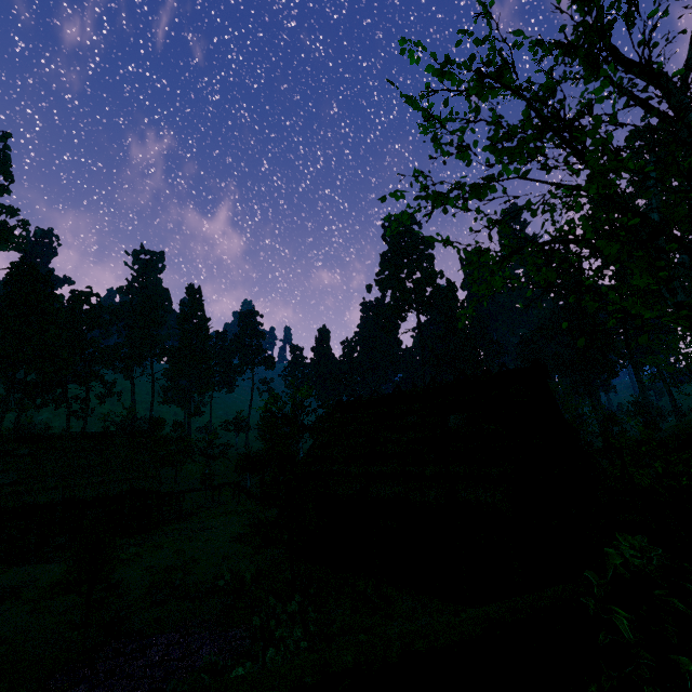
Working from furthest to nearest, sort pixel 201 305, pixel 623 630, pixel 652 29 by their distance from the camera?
1. pixel 201 305
2. pixel 652 29
3. pixel 623 630

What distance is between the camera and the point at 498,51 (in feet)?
24.7

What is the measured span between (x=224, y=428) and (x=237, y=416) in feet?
10.4

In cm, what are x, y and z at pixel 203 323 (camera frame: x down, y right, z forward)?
(-437, -2805, 6825)

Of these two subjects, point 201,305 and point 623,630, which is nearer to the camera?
point 623,630

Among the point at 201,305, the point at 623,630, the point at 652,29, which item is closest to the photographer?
the point at 623,630

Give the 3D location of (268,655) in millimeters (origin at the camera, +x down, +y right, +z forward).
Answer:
(8722, -2177, 9742)

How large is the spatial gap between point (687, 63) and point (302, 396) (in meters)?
46.0

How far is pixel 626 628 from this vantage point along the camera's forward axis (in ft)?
4.77

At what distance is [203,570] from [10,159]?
7866 cm

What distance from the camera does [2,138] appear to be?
193 feet

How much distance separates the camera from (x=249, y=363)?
75.6m

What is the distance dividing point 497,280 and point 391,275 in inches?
2755

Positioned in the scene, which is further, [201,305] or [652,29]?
[201,305]

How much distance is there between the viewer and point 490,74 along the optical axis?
325 inches

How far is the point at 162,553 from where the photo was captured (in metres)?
20.5

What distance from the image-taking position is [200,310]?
7000cm

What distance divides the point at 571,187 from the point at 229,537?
2495cm

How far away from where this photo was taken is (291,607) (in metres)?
12.6

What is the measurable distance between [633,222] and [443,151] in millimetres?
3988

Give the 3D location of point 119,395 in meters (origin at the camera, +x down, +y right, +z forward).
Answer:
(8.15, -37.52, 57.31)

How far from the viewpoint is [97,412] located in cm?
7956
